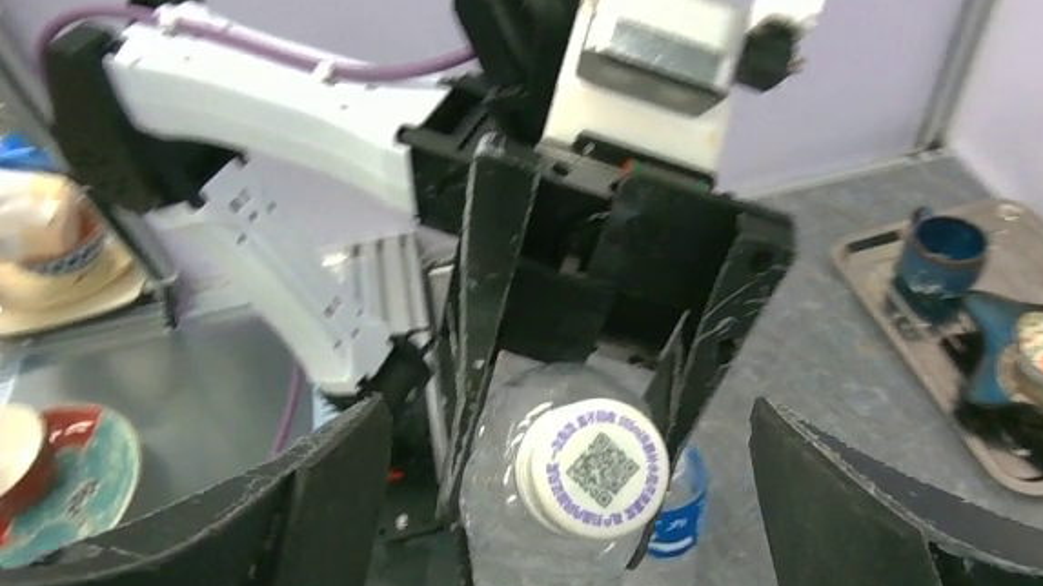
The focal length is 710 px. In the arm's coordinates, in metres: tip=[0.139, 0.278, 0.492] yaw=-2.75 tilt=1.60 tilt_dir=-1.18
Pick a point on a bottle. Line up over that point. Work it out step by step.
Bottle: pixel (565, 484)
Going straight down, the gripper lands at: (571, 425)
Gap right in the picture ≈ -0.001 m
Gap up in the picture ≈ -0.011 m
Picture right, in the arm's axes = (cos(yaw), sin(yaw)) = (cos(-2.75), sin(-2.75)) = (-0.924, -0.382)
Picture up, in the arm's axes = (-sin(yaw), cos(yaw)) = (0.382, -0.924)
Move = gap right · picture right + gap up · picture up = -0.001 · (-0.924, -0.382) + (-0.011) · (0.382, -0.924) = (-0.003, 0.011) m
New position = tip + move = (0.139, 0.278) + (-0.003, 0.011) = (0.136, 0.289) m
Length of the move = √((-0.003)² + 0.011²) = 0.011 m
Lined up already (within 0.02 m)? 0.011 < 0.02, so yes
